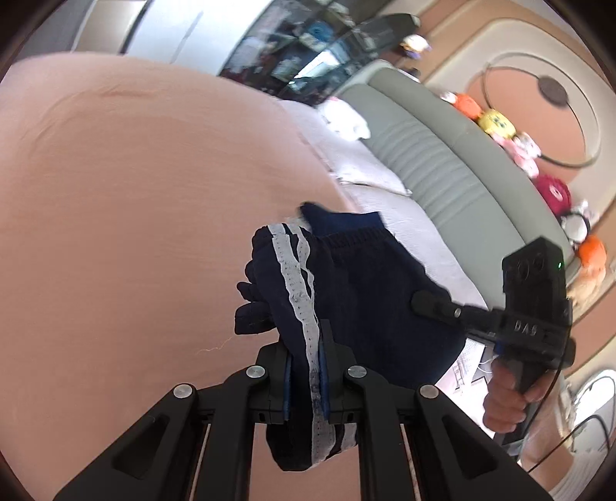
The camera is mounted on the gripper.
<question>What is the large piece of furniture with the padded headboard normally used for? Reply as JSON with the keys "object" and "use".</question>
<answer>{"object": "bed", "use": "sleeping or resting"}</answer>
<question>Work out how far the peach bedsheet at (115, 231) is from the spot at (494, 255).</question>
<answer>1.110 m</answer>
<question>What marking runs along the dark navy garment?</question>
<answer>White or pale grey stripes</answer>
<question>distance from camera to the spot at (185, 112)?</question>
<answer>0.444 m</answer>
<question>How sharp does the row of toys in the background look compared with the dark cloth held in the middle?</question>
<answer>The toys in the background look softer and blurrier than the dark cloth.</answer>
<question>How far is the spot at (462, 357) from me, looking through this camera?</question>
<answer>0.504 m</answer>
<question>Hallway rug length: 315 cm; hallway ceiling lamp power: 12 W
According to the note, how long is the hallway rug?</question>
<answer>315 cm</answer>
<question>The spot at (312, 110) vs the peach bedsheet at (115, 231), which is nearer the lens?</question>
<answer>the peach bedsheet at (115, 231)</answer>
